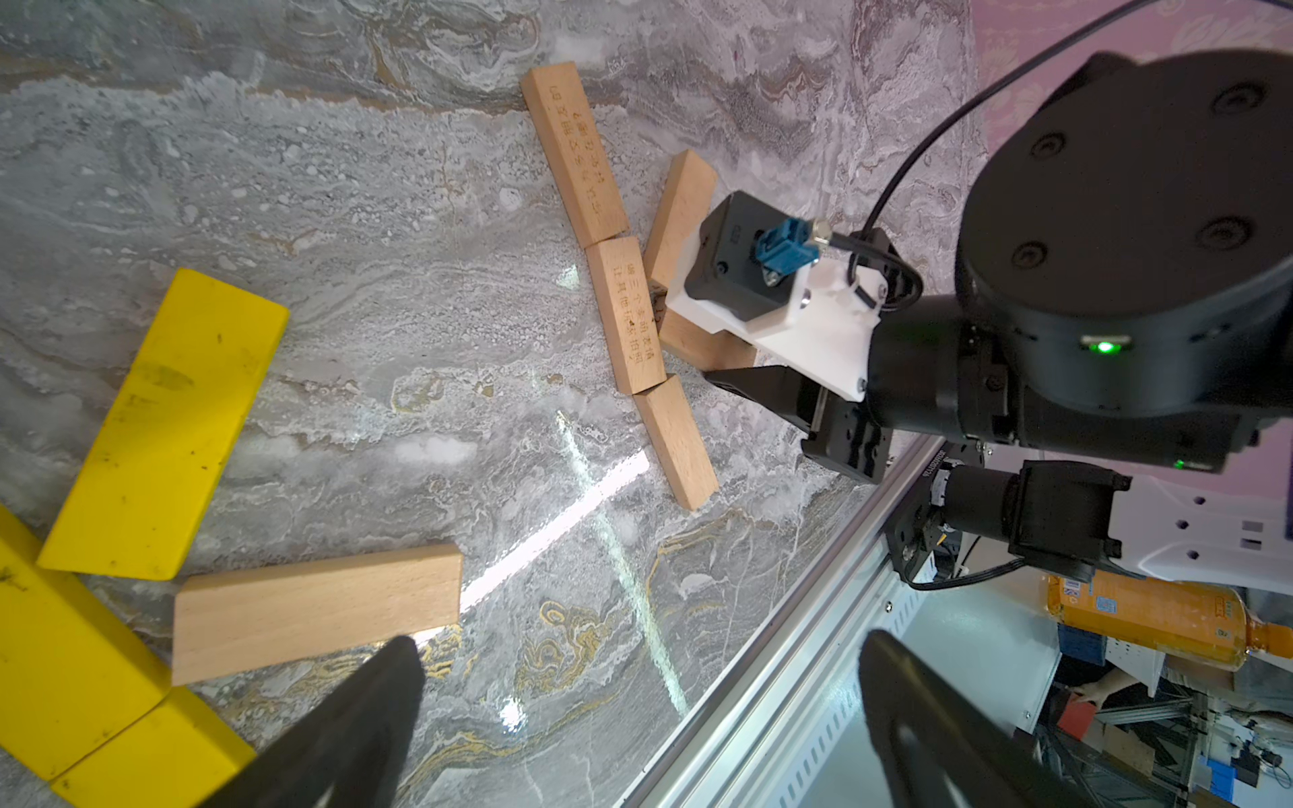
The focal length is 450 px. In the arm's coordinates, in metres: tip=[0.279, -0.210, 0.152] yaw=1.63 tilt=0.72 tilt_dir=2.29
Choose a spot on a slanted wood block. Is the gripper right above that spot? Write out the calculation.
Slanted wood block: at (314, 613)
Going straight down, the gripper lands at: (469, 500)
Error right in the picture ~ -0.060 m
Error up in the picture ~ -0.028 m
Picture right, in the arm's axes = (cos(yaw), sin(yaw)) = (cos(1.63), sin(1.63)) = (-0.059, 0.998)
Picture up, in the arm's axes = (-sin(yaw), cos(yaw)) = (-0.998, -0.059)
Move = error right * picture right + error up * picture up = -0.060 * (-0.059, 0.998) + (-0.028) * (-0.998, -0.059) = (0.031, -0.058) m
New position = tip + move = (0.279, -0.210) + (0.031, -0.058) = (0.310, -0.268) m
Distance to move = sqrt(0.031**2 + (-0.058)**2) = 0.066 m
Lined up (within 0.02 m)? 0.066 >= 0.02, so no
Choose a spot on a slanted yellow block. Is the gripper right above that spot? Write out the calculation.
Slanted yellow block: at (163, 427)
Going straight down, the gripper lands at: (469, 500)
Error right in the picture ~ -0.096 m
Error up in the picture ~ 0.040 m
Picture right, in the arm's axes = (cos(yaw), sin(yaw)) = (cos(1.63), sin(1.63)) = (-0.059, 0.998)
Picture up, in the arm's axes = (-sin(yaw), cos(yaw)) = (-0.998, -0.059)
Move = error right * picture right + error up * picture up = -0.096 * (-0.059, 0.998) + 0.040 * (-0.998, -0.059) = (-0.034, -0.098) m
New position = tip + move = (0.279, -0.210) + (-0.034, -0.098) = (0.245, -0.308) m
Distance to move = sqrt((-0.034)**2 + (-0.098)**2) = 0.104 m
Lined up (within 0.02 m)? 0.104 >= 0.02, so no
